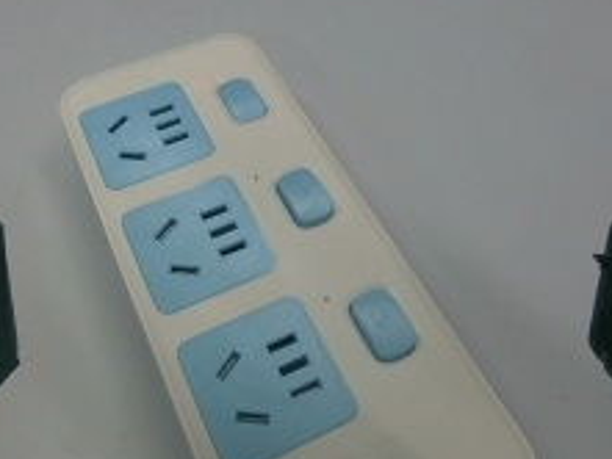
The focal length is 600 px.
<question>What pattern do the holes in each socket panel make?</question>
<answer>Three parallel slots and two angled slots</answer>
<question>Pixel (444, 250) vs pixel (159, 413): how much deeper into the scene is the first?</question>
<answer>roughly 3.4 cm</answer>
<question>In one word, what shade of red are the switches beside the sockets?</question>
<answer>Blue</answer>
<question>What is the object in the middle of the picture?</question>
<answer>A power strip</answer>
